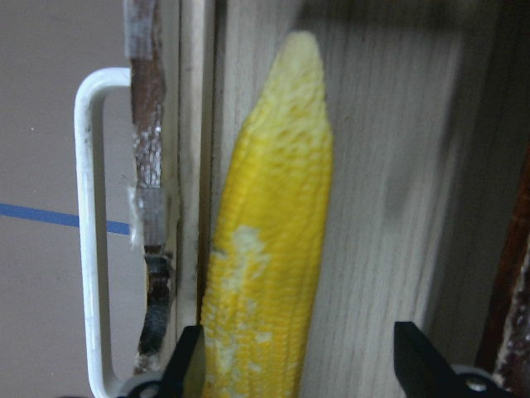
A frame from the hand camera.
the move, not forward, that aims the claw at the white handle at 105,385 (metres)?
left 0.099 and down 0.046
How far forward until the jaws are level with the white handle at 105,385 (metres)? Digits only.
0.038
